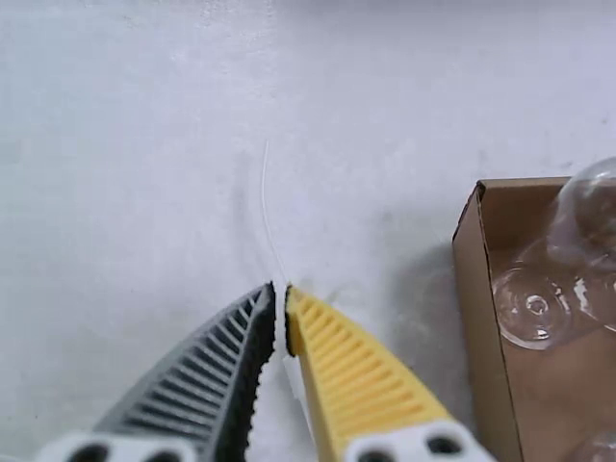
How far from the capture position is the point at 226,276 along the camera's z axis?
205 mm

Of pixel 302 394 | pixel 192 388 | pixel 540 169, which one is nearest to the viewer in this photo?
pixel 192 388

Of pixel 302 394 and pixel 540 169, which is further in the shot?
pixel 540 169

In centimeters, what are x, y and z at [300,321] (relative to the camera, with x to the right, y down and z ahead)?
(-0.2, 2.4, 11.7)

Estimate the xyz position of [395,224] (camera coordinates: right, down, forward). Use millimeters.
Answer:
(42, -4, 215)

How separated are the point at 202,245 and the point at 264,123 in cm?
8.1

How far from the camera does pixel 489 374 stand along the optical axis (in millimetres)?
163

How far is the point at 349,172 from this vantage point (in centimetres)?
23.1

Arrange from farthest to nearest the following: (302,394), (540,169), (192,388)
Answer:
1. (540,169)
2. (302,394)
3. (192,388)

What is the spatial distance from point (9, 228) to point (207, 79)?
5.33 inches

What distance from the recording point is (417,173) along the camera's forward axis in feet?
0.75

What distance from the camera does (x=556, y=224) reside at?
14.3cm

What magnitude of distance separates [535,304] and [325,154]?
0.13 m

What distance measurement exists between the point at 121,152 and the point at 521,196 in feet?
0.66

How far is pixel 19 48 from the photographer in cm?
28.0

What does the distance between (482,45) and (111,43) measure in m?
0.24

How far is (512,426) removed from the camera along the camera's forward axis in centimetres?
14.2

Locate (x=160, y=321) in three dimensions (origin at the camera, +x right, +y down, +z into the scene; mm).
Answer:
(-67, 40, 195)

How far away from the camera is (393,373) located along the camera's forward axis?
0.09 metres

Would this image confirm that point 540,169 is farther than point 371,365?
Yes

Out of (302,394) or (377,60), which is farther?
(377,60)

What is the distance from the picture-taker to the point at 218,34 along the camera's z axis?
0.28 meters

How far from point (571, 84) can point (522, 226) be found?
0.12 m
